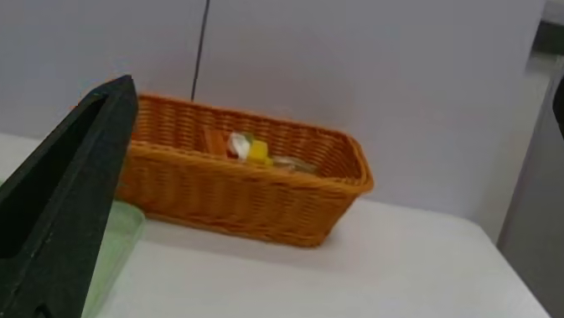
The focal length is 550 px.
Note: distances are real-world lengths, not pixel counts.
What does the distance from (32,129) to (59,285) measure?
68.6 cm

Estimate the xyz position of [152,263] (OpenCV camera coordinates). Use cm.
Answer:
(-11.1, 8.9, 47.8)

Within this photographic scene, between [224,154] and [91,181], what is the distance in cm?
56.0

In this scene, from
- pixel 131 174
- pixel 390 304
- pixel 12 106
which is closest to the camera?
pixel 390 304

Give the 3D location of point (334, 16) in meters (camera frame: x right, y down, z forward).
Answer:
(0.064, -0.173, 0.645)

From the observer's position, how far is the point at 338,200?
1.719ft

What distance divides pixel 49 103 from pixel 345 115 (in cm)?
37.6

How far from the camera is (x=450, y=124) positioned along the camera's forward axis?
69.5 centimetres

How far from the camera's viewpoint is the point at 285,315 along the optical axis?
44.7 centimetres

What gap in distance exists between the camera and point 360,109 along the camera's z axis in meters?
0.688

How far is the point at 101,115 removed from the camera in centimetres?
10.2

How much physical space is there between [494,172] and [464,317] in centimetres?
27.9

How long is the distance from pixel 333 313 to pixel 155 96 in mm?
349

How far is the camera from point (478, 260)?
0.610 meters

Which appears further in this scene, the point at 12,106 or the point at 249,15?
the point at 12,106

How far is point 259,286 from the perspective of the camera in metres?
0.479

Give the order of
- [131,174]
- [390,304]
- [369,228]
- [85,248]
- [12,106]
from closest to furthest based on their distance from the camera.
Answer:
[85,248] < [390,304] < [131,174] < [369,228] < [12,106]

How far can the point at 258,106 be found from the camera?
689 millimetres

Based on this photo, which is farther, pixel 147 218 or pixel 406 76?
pixel 406 76

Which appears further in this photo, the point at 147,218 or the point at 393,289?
the point at 147,218

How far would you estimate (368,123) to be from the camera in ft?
2.282

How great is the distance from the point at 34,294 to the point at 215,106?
0.607 meters

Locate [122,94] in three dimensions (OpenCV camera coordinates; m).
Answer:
(-0.032, -0.013, 0.110)
